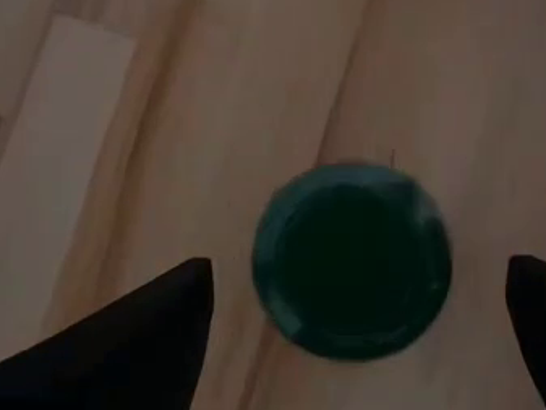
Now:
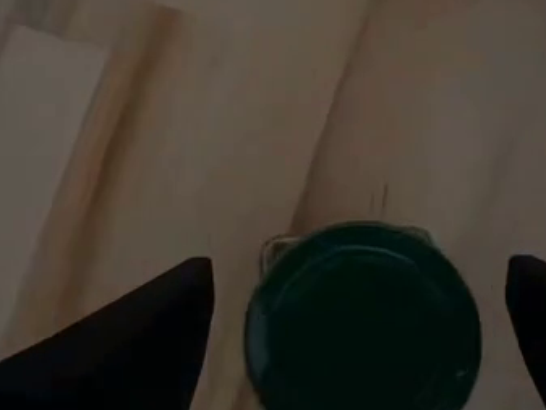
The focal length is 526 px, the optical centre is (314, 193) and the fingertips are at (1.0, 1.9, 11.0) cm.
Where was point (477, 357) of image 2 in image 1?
[444, 273]
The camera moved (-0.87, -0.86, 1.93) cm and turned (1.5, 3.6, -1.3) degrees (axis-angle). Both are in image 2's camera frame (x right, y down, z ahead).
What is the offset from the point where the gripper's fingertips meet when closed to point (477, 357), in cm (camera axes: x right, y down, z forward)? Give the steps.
Match in image 1: (444, 273)
Lens distortion: small
Without the rotation = (444, 273) rotated by (-1.5, -3.6, 1.3) degrees = (408, 289)
Shift in x = 408 − 477 = -69 px
Pixels from centre = 408 − 314 = 94 px
Depth = (focal length × move right − pixels from centre × move ahead) / shift = (526 × (-0.87) − 94 × 1.93) / (-69) = (-457.62 − 181.42) / (-69) = -639.04 / (-69) = 9.3 cm
Right of the camera = (x − centre x) × depth / focal length = (477 − 314) × 9.3 / 526 = 2.9 cm
Down from the camera = (y − centre y) × depth / focal length = (357 − 193) × 9.3 / 526 = 2.9 cm
From the fingertips = (right, down, depth) − fingertips = (2.9, 2.9, 9.3) − (1.0, 1.9, 11.0) = (1.9, 1.0, -1.7) cm
Between the fingers? yes
